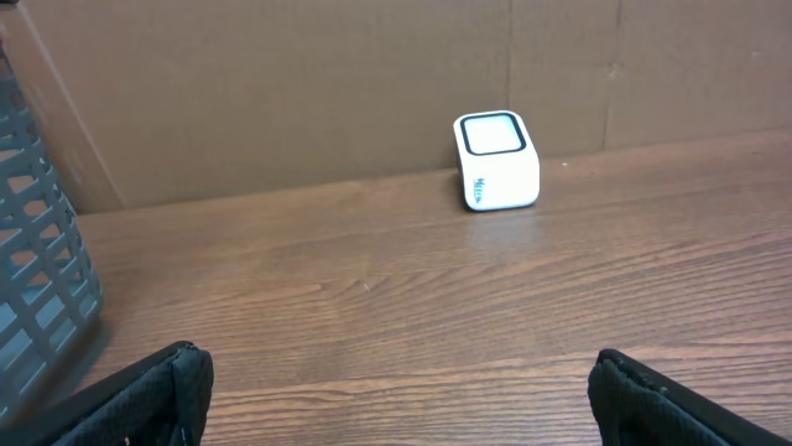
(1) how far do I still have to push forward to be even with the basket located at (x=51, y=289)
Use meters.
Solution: Approx. 0.170 meters.
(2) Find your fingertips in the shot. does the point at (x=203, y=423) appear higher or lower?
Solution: Lower.
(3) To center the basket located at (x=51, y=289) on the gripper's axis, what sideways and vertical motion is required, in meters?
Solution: Left by 0.255 meters / down by 0.100 meters.
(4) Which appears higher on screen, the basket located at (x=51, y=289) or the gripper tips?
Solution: The basket located at (x=51, y=289).
